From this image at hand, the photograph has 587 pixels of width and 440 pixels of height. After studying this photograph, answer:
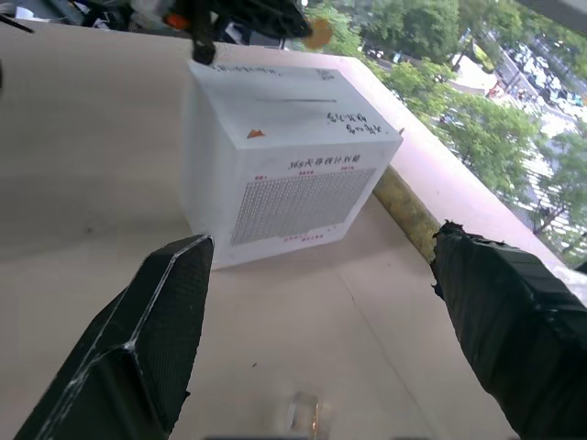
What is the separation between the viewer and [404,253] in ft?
1.451

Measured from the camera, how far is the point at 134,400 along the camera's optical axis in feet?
0.203

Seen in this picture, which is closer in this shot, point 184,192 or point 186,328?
point 186,328

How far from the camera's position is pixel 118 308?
0.212ft

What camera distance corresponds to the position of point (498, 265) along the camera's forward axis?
0.075 m

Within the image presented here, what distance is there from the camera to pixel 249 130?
272 millimetres

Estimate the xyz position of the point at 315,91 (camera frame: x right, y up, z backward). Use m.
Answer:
(0.026, 0.120, -0.349)

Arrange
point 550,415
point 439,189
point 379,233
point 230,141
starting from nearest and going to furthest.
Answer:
point 550,415, point 230,141, point 379,233, point 439,189

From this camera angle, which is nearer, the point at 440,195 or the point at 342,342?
the point at 342,342

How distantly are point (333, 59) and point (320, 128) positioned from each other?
0.605m

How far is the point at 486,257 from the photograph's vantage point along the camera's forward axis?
0.079m

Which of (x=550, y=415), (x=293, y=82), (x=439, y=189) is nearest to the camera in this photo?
(x=550, y=415)

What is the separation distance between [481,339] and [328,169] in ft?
0.834

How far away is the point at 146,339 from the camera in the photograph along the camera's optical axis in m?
0.063

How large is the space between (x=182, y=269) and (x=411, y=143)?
63.9cm

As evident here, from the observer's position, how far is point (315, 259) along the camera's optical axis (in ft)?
1.268

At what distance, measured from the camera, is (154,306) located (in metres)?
0.066

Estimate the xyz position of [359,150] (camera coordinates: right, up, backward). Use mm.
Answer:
(63, 58, -325)

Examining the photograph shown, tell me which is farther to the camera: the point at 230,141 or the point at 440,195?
the point at 440,195

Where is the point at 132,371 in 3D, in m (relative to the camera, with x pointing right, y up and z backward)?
(-0.026, -0.026, -0.060)

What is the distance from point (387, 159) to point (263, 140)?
14.4 cm

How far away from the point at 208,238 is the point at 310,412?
0.748ft

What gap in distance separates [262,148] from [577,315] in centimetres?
22.7
